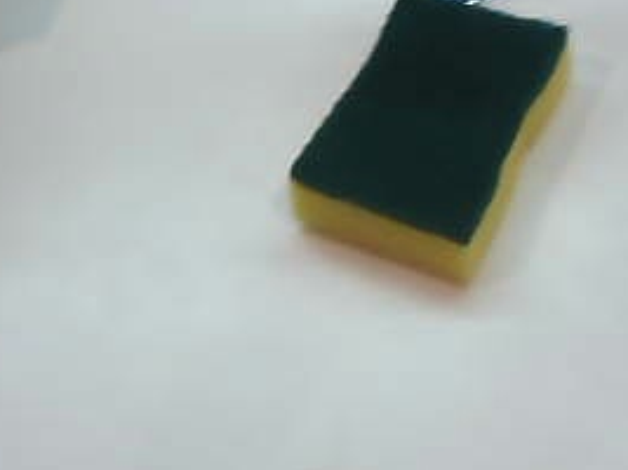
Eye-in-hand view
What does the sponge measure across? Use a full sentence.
For the sponge, the width is 7.0cm.

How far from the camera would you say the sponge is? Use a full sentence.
The sponge lies at roughly 38.7cm from the camera.

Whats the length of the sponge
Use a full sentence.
The maximum extent of the sponge is roughly 10.6cm.

